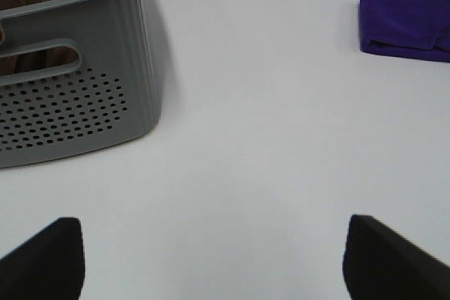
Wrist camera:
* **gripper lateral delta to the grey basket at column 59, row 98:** 5.4 inches left
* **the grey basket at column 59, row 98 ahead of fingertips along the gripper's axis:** 10.3 inches
